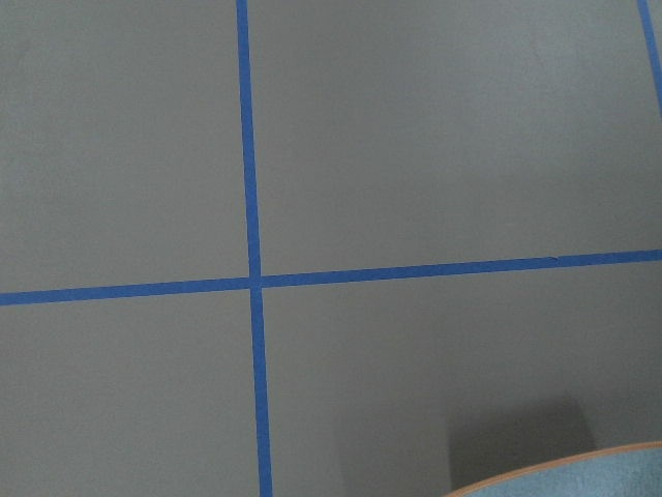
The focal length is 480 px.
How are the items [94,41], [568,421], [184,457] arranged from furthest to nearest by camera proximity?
[94,41] → [568,421] → [184,457]

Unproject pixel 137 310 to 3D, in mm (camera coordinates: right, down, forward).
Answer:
(-161, 50, 400)

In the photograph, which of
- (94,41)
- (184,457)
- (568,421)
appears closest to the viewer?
(184,457)

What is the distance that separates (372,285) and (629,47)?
0.353 metres

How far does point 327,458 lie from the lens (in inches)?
15.37

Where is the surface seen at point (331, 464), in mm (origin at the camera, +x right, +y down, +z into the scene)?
(0, 174, 390)

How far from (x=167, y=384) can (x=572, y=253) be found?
371 mm

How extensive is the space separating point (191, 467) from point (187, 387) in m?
0.062

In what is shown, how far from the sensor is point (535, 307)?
1.390 ft

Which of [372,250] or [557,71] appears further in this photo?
[557,71]

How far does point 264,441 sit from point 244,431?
0.71 inches

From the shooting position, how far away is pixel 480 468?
15.64 inches

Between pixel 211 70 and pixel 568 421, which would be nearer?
pixel 568 421

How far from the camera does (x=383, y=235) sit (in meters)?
0.425

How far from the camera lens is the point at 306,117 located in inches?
17.25

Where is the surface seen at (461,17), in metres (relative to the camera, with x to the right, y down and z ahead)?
(0.127, -0.227, 0.466)

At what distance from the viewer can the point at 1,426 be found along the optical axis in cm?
37.7

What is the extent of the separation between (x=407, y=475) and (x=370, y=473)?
3.0cm

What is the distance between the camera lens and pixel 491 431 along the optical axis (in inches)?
15.87

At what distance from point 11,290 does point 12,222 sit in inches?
2.28

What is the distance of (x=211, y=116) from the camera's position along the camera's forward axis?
43.2cm

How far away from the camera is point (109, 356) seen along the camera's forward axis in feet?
1.286
